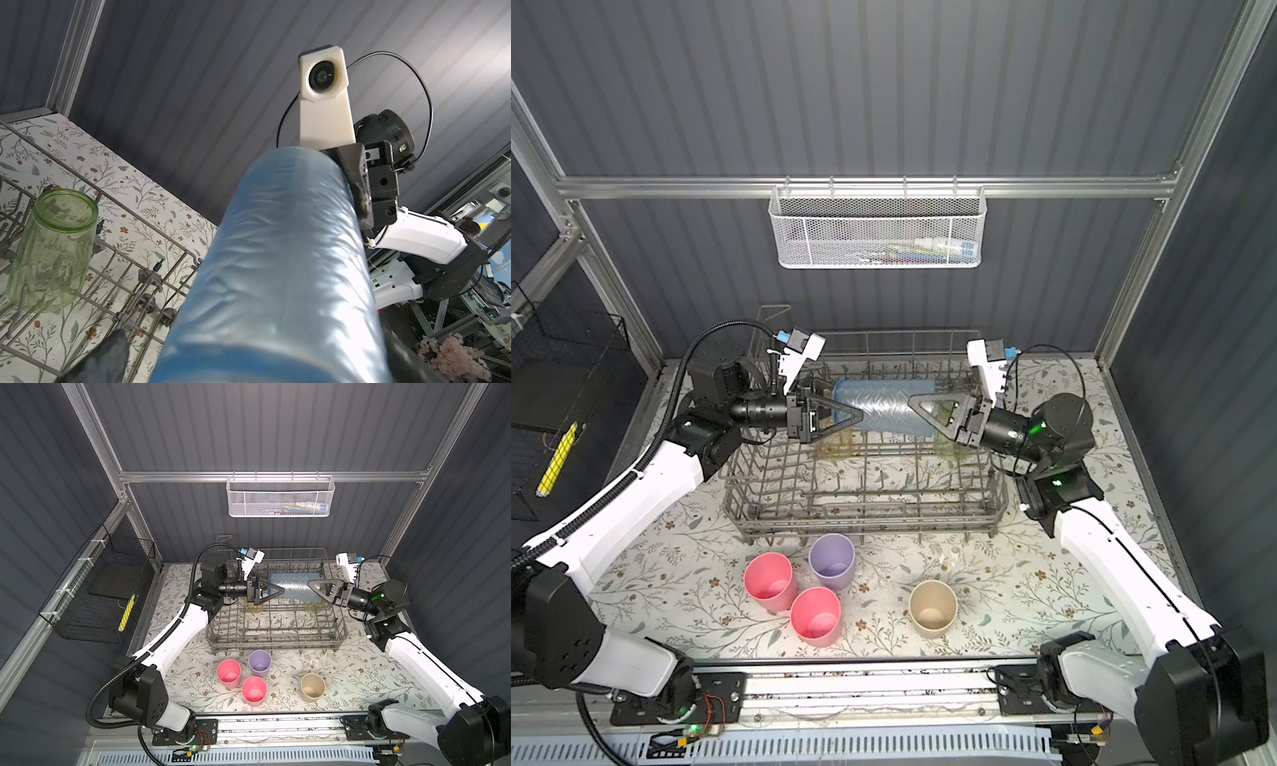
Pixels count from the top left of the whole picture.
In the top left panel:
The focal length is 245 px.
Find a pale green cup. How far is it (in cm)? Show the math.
Pixel: (57, 249)
Opposite edges: (34, 312), (75, 190)
Size in the image = √((75 − 34)² + (312 − 190)²) = 129 px
True size ≈ 15.2 cm
Depth = focal length × true size ÷ size in the image = 245 × 15.2 ÷ 129 = 28.9 cm
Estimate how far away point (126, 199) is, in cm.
59.7
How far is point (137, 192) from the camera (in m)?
0.64
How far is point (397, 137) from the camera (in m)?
0.25
